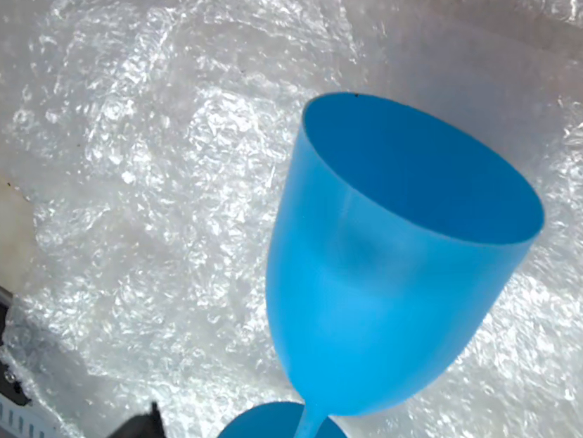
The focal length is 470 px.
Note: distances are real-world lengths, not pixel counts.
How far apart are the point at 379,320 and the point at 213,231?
13.8cm

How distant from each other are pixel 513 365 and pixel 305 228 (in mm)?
136

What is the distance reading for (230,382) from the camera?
295 millimetres

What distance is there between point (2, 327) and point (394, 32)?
0.363m

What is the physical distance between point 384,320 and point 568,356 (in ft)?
0.389

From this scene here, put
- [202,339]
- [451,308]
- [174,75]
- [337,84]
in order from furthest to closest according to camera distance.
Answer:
[202,339]
[174,75]
[337,84]
[451,308]

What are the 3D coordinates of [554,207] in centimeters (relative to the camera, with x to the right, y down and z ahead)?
(10.9, -0.4, 17.9)

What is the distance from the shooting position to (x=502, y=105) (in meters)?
0.176

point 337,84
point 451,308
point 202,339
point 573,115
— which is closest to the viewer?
point 451,308

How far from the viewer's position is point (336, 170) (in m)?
0.128

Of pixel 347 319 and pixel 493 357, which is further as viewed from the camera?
pixel 493 357

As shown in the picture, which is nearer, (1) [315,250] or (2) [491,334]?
(1) [315,250]

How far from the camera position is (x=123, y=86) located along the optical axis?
0.855ft

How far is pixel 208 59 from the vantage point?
223 mm

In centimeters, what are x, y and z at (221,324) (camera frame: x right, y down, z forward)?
(-3.5, 5.3, 27.7)

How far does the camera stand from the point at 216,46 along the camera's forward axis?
219mm

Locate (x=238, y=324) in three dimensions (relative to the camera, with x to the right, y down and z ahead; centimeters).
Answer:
(-2.5, 5.2, 27.2)

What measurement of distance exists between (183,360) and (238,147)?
13.7 centimetres

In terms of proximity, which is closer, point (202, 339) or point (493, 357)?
point (493, 357)

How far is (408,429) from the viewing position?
9.85 inches

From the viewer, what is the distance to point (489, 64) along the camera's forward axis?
0.173 m

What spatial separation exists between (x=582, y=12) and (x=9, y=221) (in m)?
0.380

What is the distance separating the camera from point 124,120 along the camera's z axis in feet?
0.885
